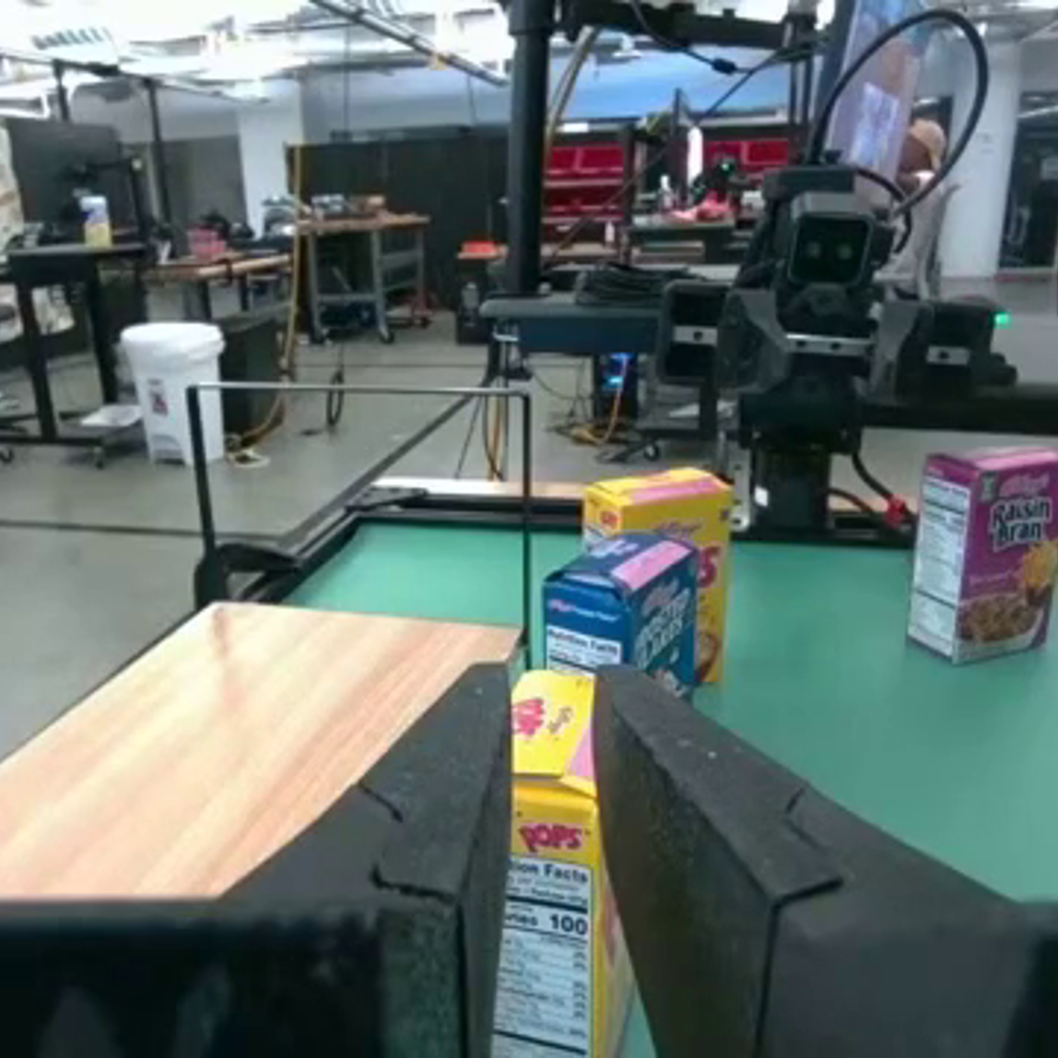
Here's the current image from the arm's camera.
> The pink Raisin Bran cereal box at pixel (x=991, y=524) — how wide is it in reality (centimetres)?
8.2 centimetres
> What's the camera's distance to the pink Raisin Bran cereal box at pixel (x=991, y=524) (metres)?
0.545 metres
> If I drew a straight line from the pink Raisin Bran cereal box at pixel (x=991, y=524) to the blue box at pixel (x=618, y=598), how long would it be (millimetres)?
293 millimetres
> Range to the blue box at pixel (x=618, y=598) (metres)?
0.383 metres
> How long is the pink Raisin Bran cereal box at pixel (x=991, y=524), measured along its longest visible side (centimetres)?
12.4 centimetres
